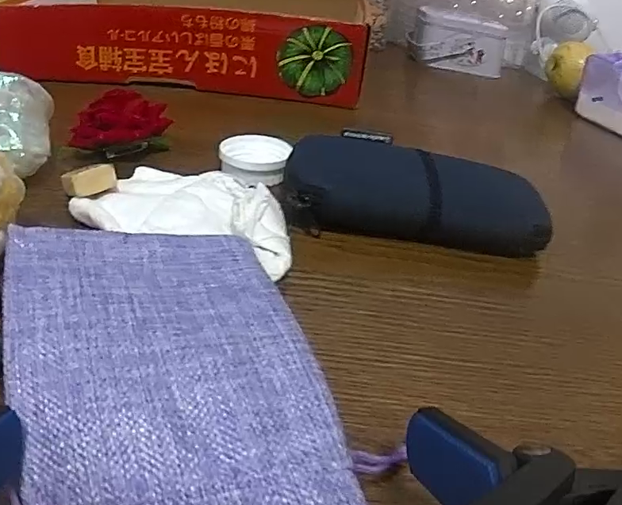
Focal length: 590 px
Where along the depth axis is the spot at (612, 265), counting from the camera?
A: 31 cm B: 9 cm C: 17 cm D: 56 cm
A

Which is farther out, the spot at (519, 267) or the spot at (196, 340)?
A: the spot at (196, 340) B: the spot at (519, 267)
B

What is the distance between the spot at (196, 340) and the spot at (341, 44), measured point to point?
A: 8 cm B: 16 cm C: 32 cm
C

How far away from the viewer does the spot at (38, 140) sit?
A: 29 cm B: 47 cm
A

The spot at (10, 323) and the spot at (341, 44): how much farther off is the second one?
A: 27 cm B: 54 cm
A

